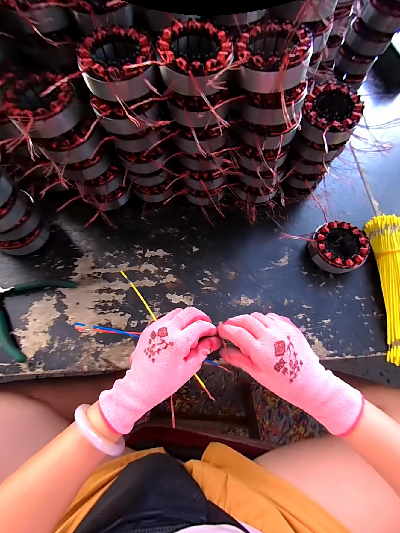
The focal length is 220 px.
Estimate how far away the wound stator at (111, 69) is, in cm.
26.5
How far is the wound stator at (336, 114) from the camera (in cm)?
33.4
